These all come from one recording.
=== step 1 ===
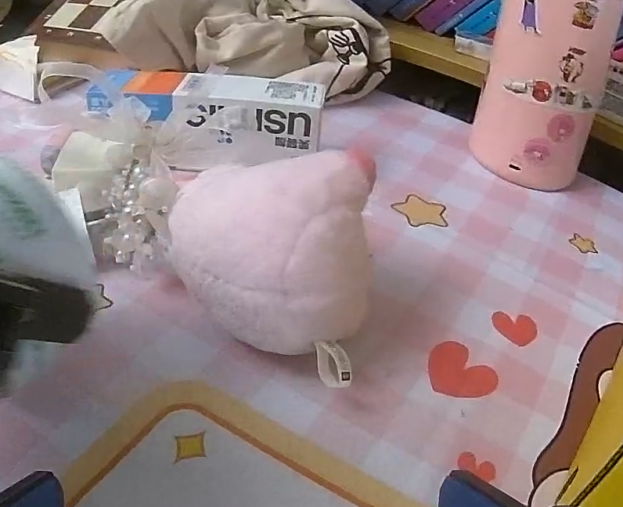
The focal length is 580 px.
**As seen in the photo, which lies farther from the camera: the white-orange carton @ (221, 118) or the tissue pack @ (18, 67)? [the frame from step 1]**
tissue pack

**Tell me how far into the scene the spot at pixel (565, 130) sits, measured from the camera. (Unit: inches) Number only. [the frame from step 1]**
14.5

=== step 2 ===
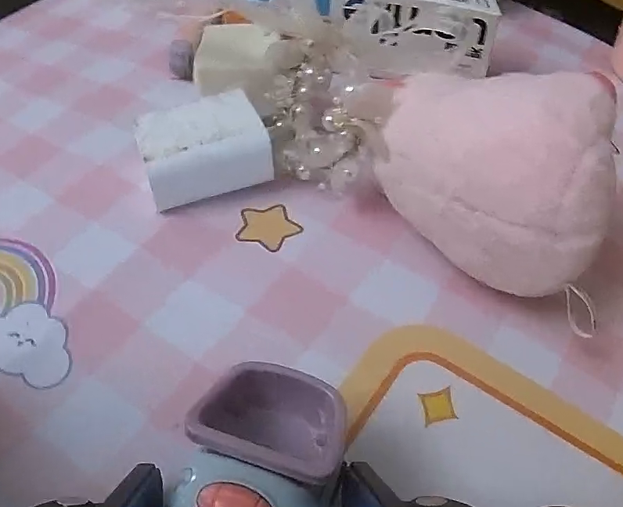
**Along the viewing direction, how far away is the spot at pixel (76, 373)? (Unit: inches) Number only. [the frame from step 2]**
7.3

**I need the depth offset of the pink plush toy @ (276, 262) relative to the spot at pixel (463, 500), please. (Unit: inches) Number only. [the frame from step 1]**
3.5

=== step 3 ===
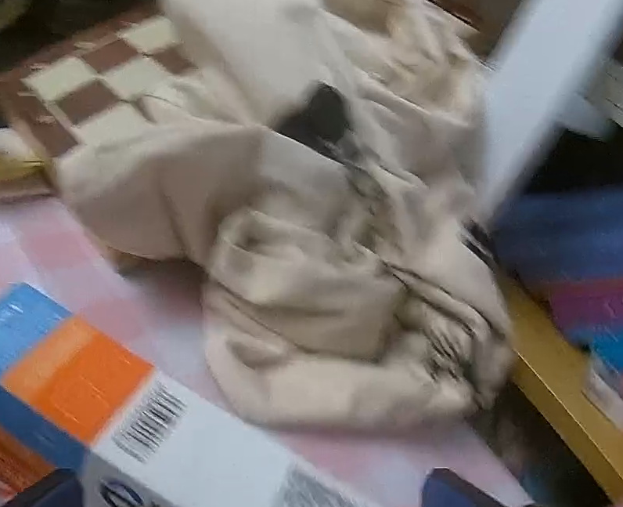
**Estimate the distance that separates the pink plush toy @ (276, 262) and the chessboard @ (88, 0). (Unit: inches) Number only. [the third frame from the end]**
16.0

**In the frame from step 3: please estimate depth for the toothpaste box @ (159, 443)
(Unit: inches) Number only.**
6.2

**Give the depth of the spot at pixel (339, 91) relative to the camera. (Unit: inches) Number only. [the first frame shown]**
18.0

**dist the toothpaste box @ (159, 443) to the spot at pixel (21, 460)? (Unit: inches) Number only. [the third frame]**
1.9

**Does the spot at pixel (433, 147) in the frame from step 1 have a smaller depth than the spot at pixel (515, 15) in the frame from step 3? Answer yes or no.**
yes

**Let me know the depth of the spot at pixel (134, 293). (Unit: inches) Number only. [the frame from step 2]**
8.2

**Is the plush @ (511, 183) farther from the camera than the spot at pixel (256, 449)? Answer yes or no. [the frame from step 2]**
yes

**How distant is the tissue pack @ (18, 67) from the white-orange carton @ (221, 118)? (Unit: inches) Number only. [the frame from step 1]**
9.0

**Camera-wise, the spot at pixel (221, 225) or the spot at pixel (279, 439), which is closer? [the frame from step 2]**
spot at pixel (279, 439)

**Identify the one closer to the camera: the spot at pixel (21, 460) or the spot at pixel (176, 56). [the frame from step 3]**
spot at pixel (21, 460)

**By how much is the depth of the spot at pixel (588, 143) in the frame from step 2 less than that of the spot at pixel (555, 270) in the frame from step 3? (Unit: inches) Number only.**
7.3

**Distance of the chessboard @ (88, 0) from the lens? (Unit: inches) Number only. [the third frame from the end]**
18.8

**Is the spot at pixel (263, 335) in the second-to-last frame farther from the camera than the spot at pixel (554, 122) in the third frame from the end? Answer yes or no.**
no

